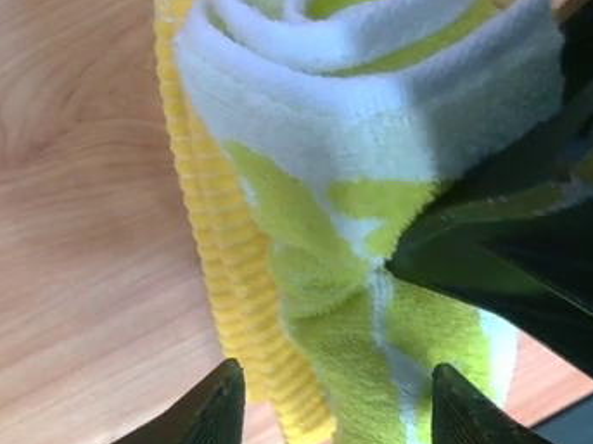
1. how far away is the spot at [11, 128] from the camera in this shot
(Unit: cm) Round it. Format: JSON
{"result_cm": 14}
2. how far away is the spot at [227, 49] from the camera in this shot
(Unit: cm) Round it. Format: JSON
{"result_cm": 10}
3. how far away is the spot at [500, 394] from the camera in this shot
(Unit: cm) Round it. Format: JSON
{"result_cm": 16}
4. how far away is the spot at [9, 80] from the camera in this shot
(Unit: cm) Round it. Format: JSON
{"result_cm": 14}
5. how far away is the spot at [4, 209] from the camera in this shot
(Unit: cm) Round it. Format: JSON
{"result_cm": 15}
